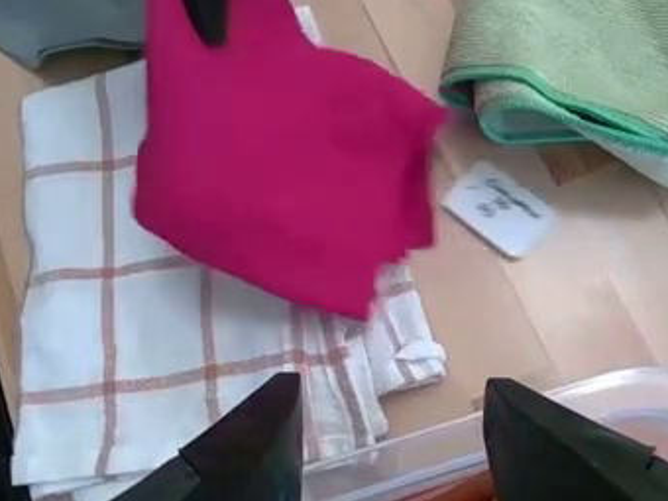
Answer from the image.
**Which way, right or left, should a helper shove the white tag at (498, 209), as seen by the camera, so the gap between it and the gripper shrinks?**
Left

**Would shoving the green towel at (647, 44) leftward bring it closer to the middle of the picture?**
Yes

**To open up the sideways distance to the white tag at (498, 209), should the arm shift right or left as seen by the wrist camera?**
Left

